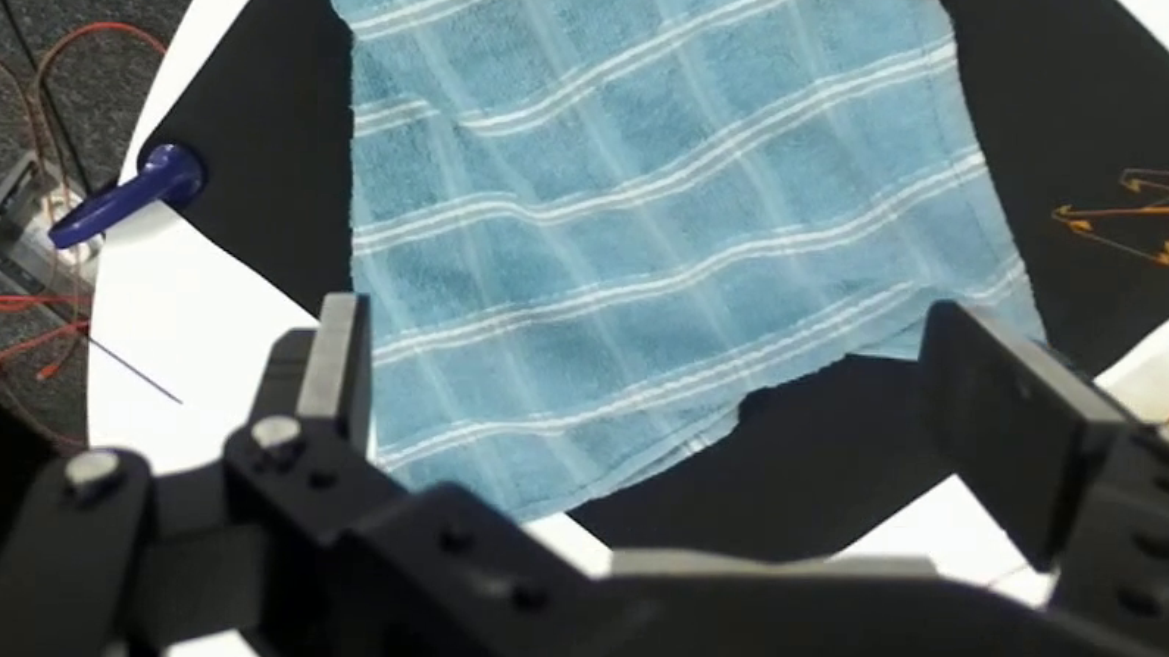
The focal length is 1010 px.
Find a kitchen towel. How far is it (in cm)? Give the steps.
Pixel: (677, 207)
Edge pixels: (353, 191), (944, 11)
Apparent span = √((944 − 353)² + (191 − 11)²) = 618 px
Real span ≈ 27.9 cm
Depth = focal length × real span / apparent span = 1010 × 27.9 / 618 = 45.6 cm
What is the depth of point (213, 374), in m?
0.581
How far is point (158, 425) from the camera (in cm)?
60.2
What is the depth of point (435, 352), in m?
0.509
